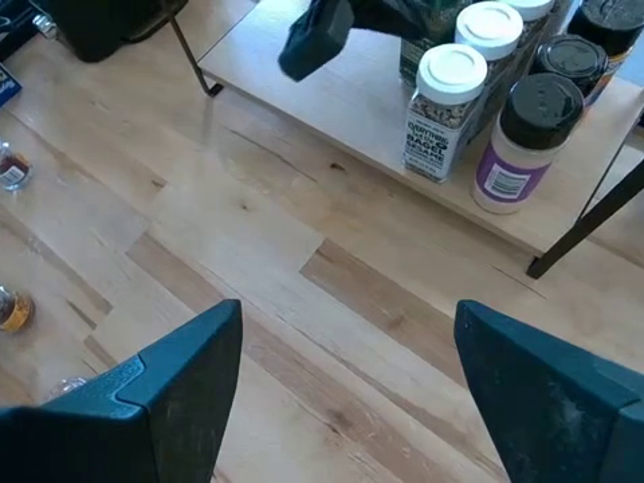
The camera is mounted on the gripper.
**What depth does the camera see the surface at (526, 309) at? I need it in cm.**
37.7 centimetres.

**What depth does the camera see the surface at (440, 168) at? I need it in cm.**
36.1 centimetres.

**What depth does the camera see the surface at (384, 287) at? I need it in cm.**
39.6 centimetres.

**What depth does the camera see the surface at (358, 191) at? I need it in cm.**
43.9 centimetres.

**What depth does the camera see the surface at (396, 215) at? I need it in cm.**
42.4 centimetres.

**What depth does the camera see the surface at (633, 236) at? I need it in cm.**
39.2 centimetres.

